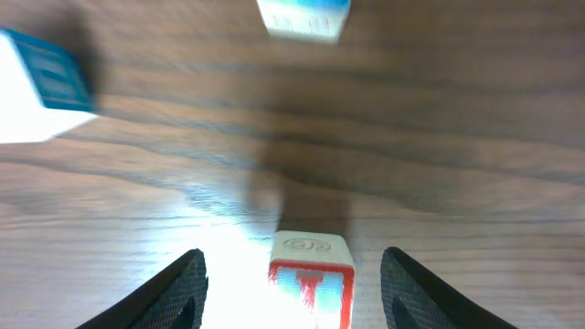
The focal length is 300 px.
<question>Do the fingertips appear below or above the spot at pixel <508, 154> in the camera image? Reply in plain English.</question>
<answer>In the camera image, the fingertips are below the spot at pixel <508, 154>.</answer>
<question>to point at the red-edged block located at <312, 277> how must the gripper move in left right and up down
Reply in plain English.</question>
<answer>Needs 0.8cm right and 0.5cm down to point at the red-edged block located at <312, 277>.</answer>
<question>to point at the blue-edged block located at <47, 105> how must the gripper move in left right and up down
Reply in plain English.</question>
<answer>Needs 8.4cm left and 4.7cm up to point at the blue-edged block located at <47, 105>.</answer>
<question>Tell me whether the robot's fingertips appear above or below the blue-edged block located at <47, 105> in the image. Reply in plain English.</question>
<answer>The robot's fingertips appear below the blue-edged block located at <47, 105> in the image.</answer>
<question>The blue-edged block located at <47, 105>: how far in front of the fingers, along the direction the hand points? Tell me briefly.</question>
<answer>2.9cm or so.</answer>
